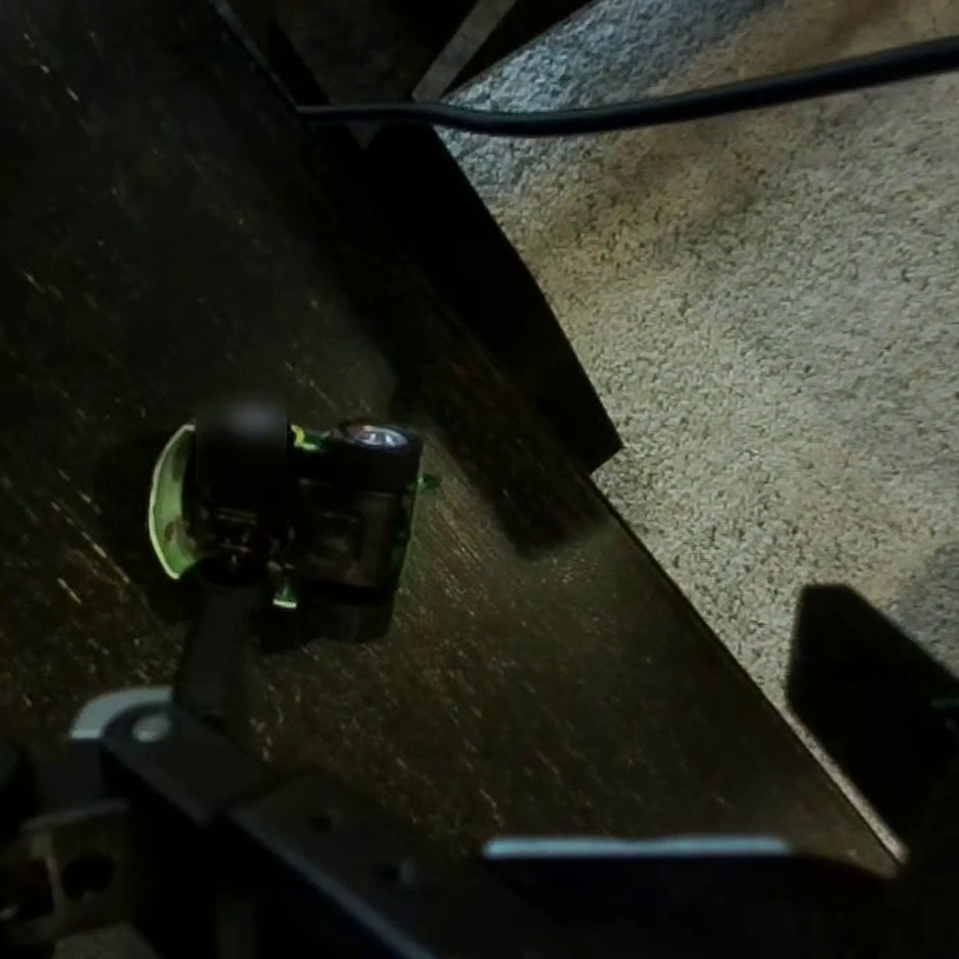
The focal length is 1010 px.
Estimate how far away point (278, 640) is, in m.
0.346
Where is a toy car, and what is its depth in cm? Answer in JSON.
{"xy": [280, 498], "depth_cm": 30.7}
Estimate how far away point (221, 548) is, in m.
0.319
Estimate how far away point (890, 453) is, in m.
0.885
